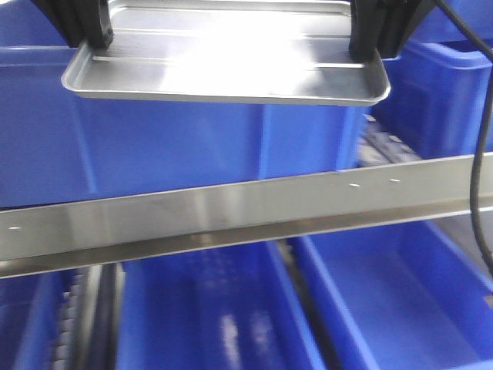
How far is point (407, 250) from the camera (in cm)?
110.3
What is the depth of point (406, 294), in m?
0.992
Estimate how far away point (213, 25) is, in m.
0.343
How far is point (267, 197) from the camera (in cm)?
47.9
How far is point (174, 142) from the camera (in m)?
0.408
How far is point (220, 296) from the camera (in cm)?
100.3
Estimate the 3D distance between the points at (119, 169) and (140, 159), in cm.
2.6
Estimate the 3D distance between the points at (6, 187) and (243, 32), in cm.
29.5
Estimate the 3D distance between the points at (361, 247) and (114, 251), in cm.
78.9
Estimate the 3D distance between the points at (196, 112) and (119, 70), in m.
0.112
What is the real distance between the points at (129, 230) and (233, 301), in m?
0.596
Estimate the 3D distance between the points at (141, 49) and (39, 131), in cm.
14.8
